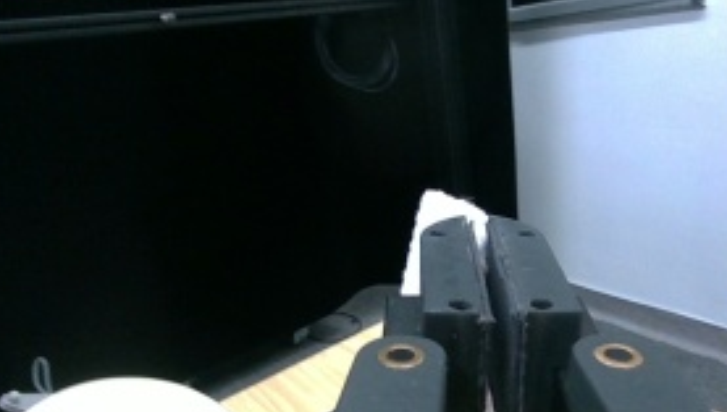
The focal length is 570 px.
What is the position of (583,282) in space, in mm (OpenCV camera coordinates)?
(733, 252, 1814)

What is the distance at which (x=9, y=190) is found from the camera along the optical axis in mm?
1247

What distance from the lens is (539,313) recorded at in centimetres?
7.4

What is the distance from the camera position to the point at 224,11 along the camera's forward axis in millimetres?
1396

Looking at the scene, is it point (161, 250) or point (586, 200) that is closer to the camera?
point (161, 250)

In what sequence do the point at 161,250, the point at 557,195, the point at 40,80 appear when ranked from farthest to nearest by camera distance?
1. the point at 557,195
2. the point at 161,250
3. the point at 40,80

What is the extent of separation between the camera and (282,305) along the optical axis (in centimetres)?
166.8

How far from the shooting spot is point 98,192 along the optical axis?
1343 millimetres

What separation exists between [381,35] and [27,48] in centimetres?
85.3

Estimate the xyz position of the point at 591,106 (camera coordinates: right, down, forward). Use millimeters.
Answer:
(666, -291, 1605)

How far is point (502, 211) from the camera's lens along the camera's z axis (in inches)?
63.72

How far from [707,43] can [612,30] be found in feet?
0.841

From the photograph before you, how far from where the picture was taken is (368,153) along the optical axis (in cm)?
170.7

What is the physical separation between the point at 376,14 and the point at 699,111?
900 mm

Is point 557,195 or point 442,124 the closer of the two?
point 442,124

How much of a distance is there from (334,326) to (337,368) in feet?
4.544

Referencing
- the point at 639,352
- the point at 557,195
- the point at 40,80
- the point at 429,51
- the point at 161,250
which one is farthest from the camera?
the point at 557,195

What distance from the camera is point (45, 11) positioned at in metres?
1.219

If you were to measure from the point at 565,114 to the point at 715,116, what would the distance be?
0.444 metres

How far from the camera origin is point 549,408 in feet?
0.252

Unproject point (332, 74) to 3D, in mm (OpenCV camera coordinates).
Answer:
(-79, -356, 1590)

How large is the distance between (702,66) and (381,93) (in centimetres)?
85.5

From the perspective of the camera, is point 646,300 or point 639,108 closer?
point 639,108
